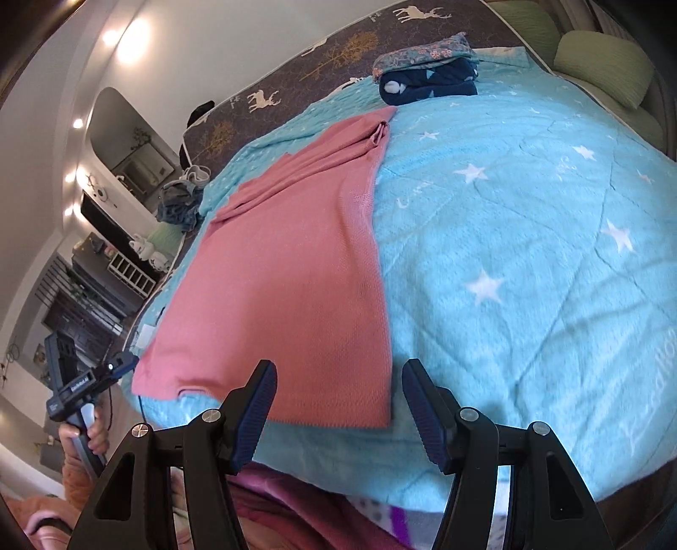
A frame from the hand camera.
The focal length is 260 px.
Has the surface at [283, 91] got more than 200 cm of space between it and the camera?
A) No B) Yes
A
Has the surface at [198, 366] got more than 10 cm of space between it and the camera?
A) No B) Yes
B
Has the surface at [291, 179] got more than 67 cm of space between it and the camera?
A) No B) Yes
A
Has the surface at [243, 273] got more than 10 cm of space between it and the camera?
A) No B) Yes
B
Has the surface at [290, 405] got more than 8 cm of space between it and the camera?
A) Yes B) No
A
